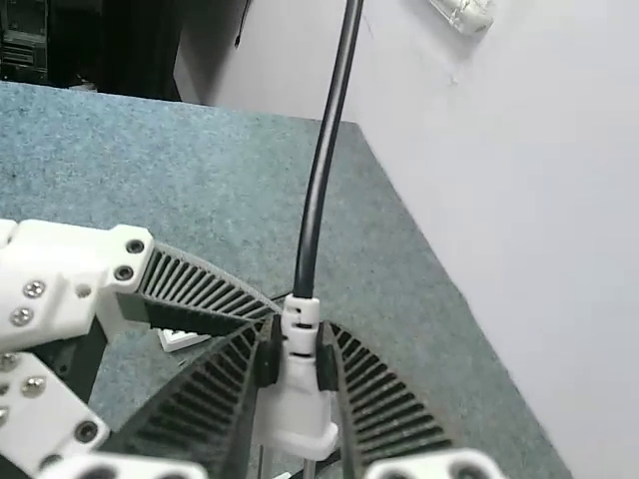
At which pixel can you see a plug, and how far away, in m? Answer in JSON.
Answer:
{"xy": [297, 409], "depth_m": 0.126}

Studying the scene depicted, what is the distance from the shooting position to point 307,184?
0.654m

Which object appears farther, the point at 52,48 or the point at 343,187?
the point at 52,48

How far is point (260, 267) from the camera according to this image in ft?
1.713

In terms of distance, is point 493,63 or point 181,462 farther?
point 493,63

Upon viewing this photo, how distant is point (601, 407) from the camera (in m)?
0.480

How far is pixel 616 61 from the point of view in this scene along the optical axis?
0.460 m

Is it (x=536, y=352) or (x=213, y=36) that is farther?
(x=213, y=36)

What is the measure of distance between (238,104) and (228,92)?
0.302 ft

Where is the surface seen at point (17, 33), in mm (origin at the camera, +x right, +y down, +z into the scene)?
(-1018, -674, 1456)

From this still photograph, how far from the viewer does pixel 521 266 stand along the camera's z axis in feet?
1.827

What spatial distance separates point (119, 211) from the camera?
1.627 ft

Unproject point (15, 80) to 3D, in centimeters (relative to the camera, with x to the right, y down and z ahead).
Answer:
(-107.1, -54.4, 153.0)

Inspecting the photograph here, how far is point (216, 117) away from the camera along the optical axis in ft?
2.200

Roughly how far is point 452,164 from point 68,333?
1.929 ft

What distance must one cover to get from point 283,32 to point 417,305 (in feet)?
2.590

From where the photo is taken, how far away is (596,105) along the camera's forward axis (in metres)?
0.478

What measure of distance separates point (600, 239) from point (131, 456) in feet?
1.700
